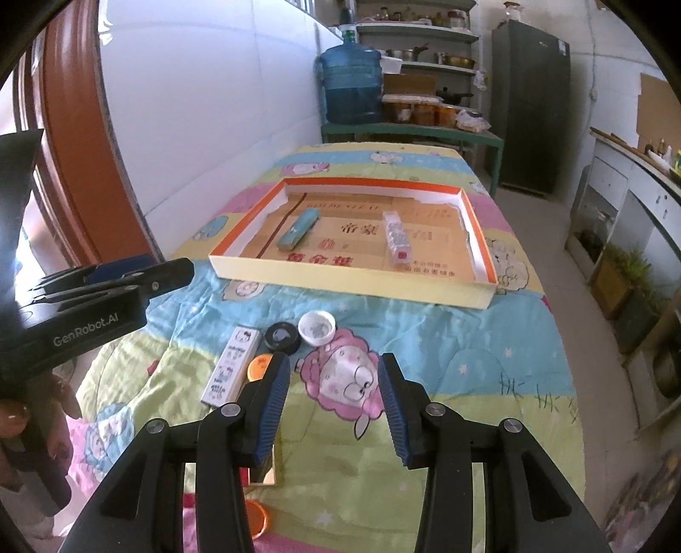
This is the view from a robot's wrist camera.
### How far away does the spot at pixel (x=533, y=177) sit from the point where this was shot (centimetres)? Round it. Return JSON.
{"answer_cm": 155}

### Is the spot at pixel (x=146, y=335) or is the spot at pixel (x=334, y=245) the farther one from the camera? Return JSON.
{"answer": "spot at pixel (x=334, y=245)"}

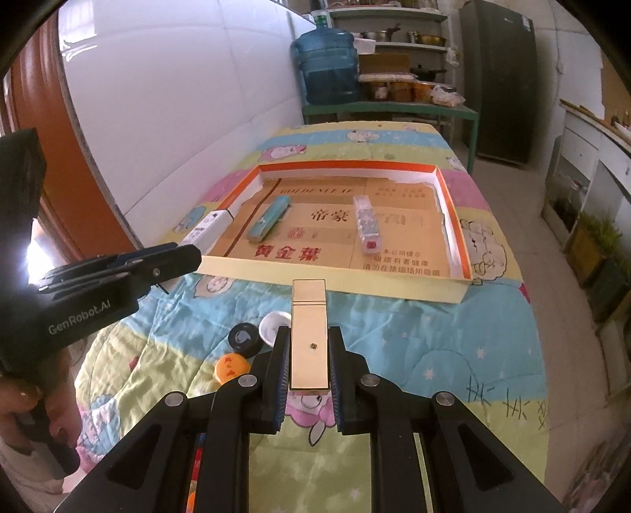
### How far away does the spot at pixel (x=205, y=320) sit from the point where this was shot (centimetres)? Round it. Return JSON.
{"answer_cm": 22}

### Is the spot at pixel (x=457, y=88) or is the spot at pixel (x=309, y=311) the farther one from the camera? Return JSON.
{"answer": "spot at pixel (x=457, y=88)"}

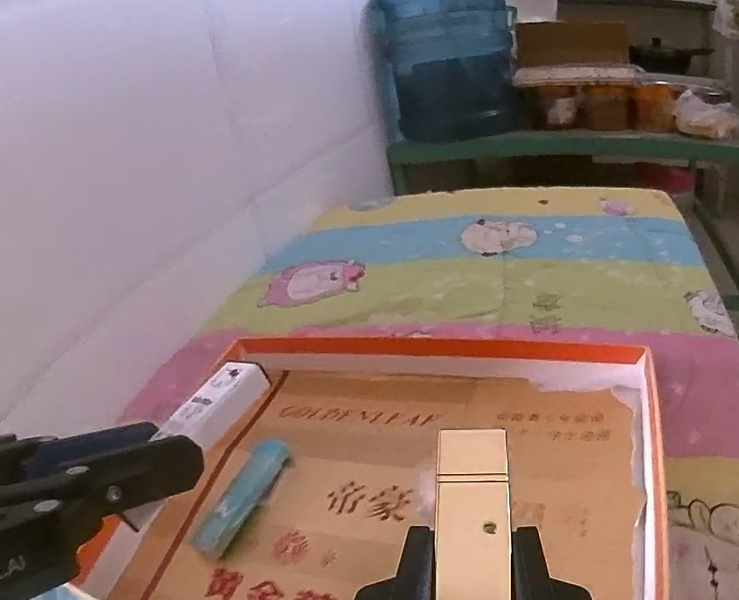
### How far away does the spot at pixel (x=426, y=264) sit from the point where this was shot (centimetres)? Round it. Return JSON.
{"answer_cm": 52}

### Is the spot at pixel (x=631, y=192) or is the spot at pixel (x=156, y=191) the farther one from the camera? Return JSON.
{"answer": "spot at pixel (x=631, y=192)"}

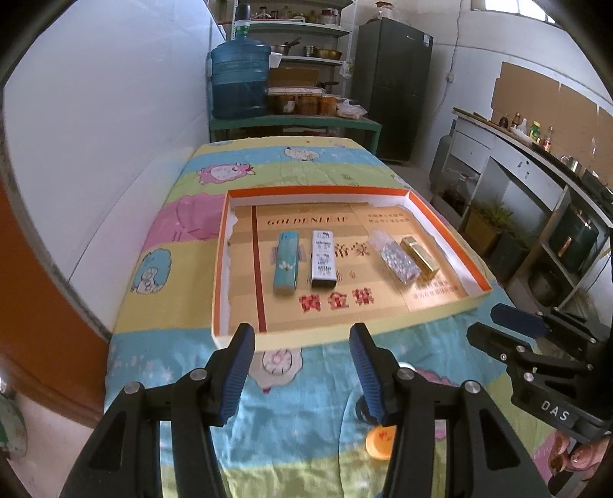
### How far away does the spot at pixel (x=378, y=103) sit from the point where this was shot (centimetres)? Round it. Return JSON.
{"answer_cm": 160}

### Is the spot at pixel (x=416, y=179) or is the spot at pixel (x=208, y=264) the farther one from the camera? Return JSON.
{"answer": "spot at pixel (x=416, y=179)"}

